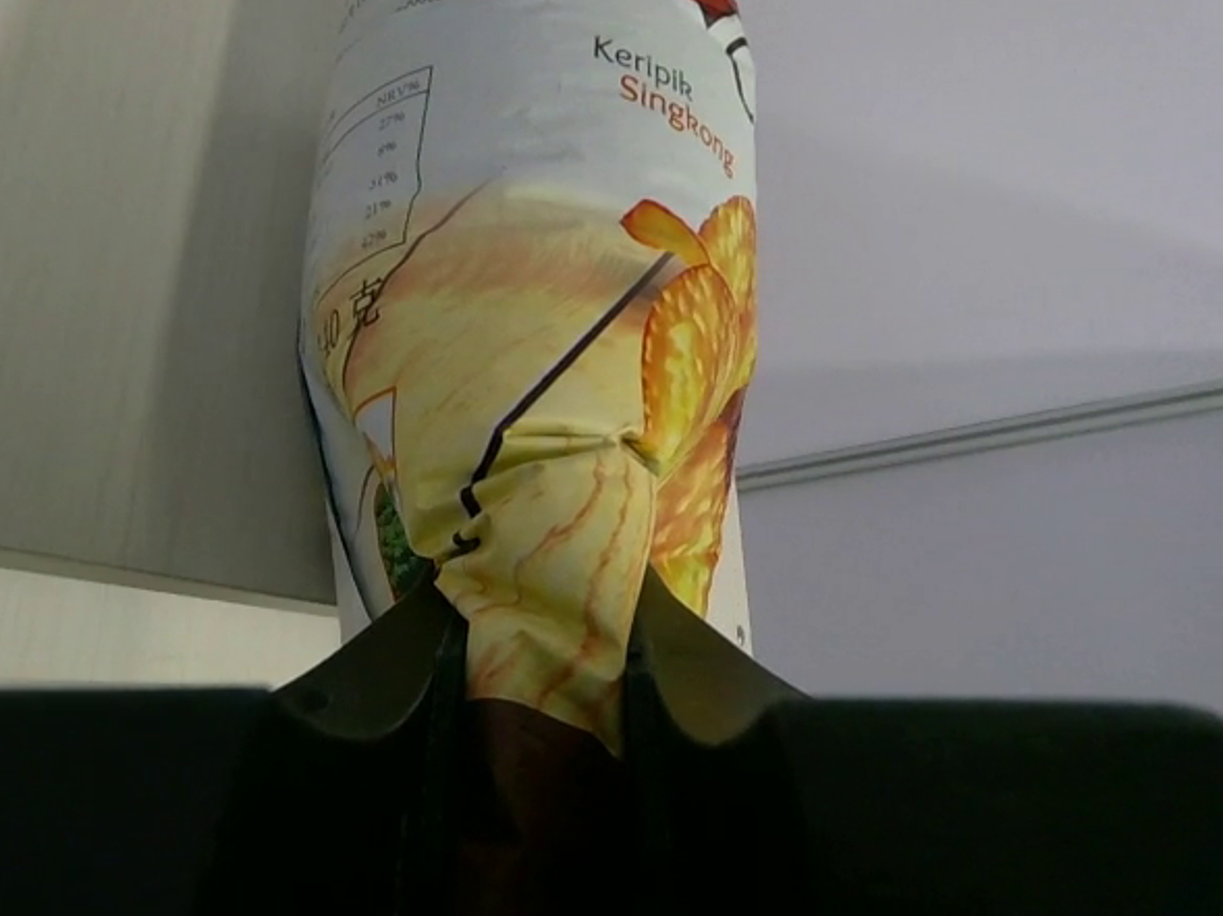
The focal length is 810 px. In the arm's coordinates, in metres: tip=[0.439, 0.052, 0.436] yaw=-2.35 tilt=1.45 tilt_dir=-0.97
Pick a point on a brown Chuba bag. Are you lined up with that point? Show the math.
Brown Chuba bag: at (518, 335)
Going straight down, the gripper lands at: (551, 529)
Offset right in the image ≈ -0.040 m
Offset up in the image ≈ 0.014 m
Image right, in the arm's axes = (cos(yaw), sin(yaw)) = (cos(-2.35), sin(-2.35)) = (-0.703, -0.711)
Image up, in the arm's axes = (-sin(yaw), cos(yaw)) = (0.711, -0.703)
Move = offset right × image right + offset up × image up = -0.040 × (-0.703, -0.711) + 0.014 × (0.711, -0.703) = (0.038, 0.019) m
New position = tip + move = (0.439, 0.052) + (0.038, 0.019) = (0.477, 0.071) m
Distance to move = √(0.038² + 0.019²) = 0.042 m
Lined up (within 0.02 m)? 0.042 ≥ 0.02, so no
